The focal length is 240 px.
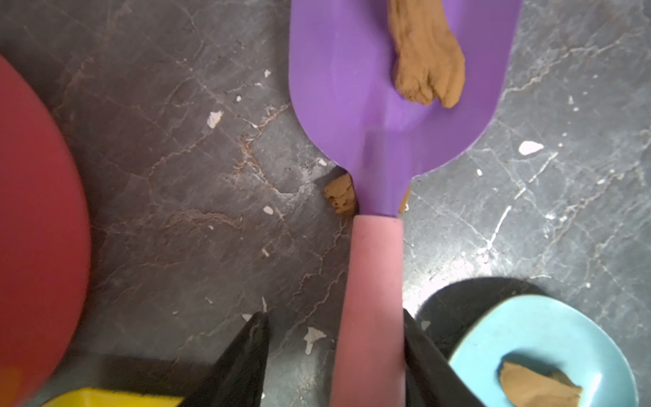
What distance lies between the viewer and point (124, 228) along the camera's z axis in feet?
0.30

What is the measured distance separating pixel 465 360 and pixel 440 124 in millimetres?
83

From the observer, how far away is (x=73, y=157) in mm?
89

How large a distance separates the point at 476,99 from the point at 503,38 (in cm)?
2.2

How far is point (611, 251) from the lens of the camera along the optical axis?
0.302 feet

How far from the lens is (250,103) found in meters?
0.09

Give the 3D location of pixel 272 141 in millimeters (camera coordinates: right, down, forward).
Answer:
(-20, -22, 88)

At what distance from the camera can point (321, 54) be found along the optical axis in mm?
83

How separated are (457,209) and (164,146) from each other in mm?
112

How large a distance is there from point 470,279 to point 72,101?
16.1cm

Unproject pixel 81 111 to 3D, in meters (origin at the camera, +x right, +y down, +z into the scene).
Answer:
(-0.089, -0.032, 0.087)

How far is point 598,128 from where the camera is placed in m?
0.09

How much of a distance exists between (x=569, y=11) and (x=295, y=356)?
15.7 cm

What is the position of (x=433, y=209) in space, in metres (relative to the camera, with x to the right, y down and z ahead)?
(0.041, 0.002, 0.091)

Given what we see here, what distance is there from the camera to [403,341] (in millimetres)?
74

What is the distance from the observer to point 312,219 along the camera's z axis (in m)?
0.09

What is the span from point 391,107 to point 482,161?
4.0 cm

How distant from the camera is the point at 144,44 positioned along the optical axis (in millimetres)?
84
